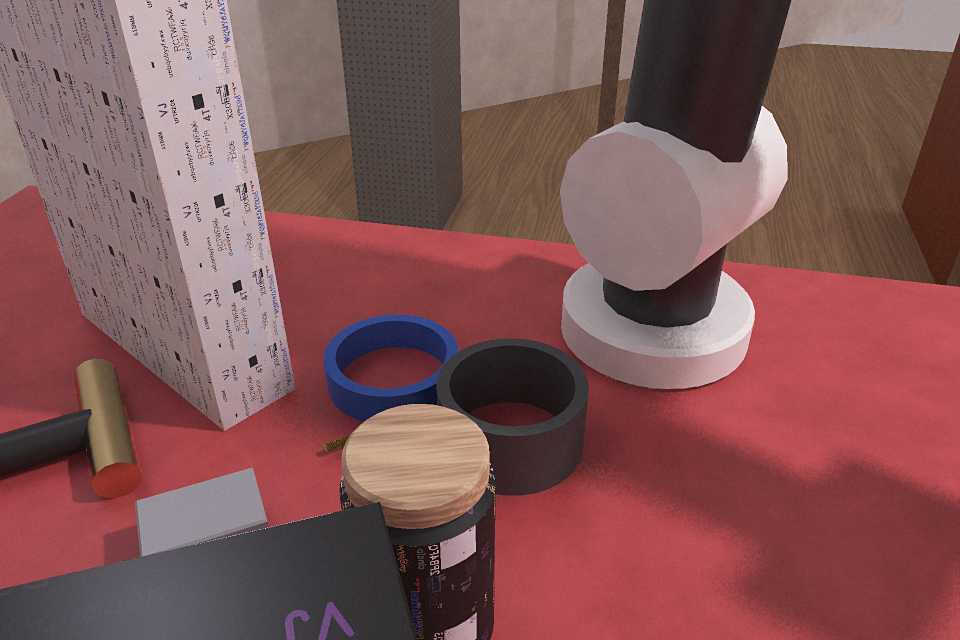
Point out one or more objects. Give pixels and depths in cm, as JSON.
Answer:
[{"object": "hammer", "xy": [83, 433], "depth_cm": 48.8}]

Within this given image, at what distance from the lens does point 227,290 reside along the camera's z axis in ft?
1.556

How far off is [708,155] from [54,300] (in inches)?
20.28

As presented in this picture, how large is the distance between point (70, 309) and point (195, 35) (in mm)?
326

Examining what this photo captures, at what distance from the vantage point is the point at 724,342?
0.538 meters

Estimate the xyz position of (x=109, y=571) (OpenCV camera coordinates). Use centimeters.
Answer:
(-8.5, 5.8, 18.4)

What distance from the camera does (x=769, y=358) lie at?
0.578 m

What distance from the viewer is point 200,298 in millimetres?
462

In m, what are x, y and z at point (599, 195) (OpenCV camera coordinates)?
(0.076, -0.079, 0.507)

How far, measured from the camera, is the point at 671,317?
0.546 meters

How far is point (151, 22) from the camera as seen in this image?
1.245ft

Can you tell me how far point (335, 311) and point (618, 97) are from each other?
329.9cm

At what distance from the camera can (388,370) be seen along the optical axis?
1.865 feet

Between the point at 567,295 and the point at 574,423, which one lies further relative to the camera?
the point at 567,295

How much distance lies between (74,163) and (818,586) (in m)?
0.494

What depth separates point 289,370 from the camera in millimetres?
539

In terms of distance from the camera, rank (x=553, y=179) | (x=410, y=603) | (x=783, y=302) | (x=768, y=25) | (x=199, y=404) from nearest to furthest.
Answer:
(x=410, y=603) < (x=768, y=25) < (x=199, y=404) < (x=783, y=302) < (x=553, y=179)

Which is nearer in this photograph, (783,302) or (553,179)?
(783,302)
